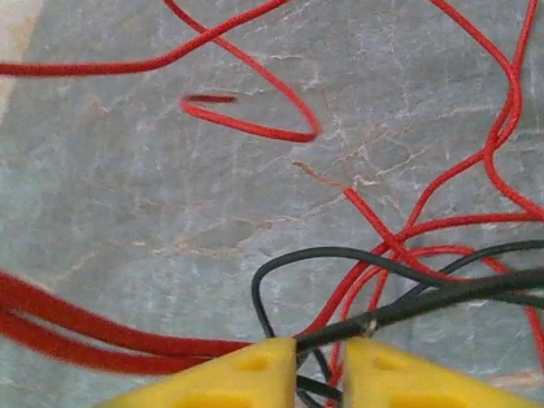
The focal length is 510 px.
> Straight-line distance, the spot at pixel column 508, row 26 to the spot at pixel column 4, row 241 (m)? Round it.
0.44 m
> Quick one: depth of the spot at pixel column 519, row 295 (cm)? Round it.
18 cm
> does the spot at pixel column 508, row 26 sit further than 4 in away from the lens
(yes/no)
yes
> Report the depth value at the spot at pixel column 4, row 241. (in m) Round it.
0.47 m
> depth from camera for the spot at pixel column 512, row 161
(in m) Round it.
0.19 m
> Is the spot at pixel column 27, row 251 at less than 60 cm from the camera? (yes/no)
yes
